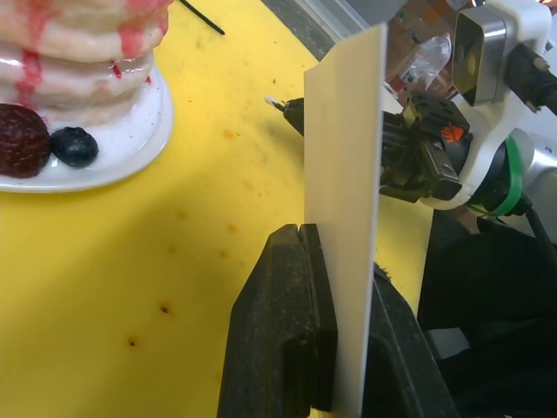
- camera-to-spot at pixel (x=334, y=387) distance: 63mm
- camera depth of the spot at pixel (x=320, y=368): 60mm
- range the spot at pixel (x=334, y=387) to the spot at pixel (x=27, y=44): 113mm
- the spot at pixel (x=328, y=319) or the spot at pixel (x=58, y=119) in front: the spot at pixel (x=328, y=319)
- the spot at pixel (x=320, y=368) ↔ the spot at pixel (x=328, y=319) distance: 9mm
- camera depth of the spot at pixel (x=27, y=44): 91mm
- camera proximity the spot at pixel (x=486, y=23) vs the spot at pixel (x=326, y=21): the spot at pixel (x=486, y=23)
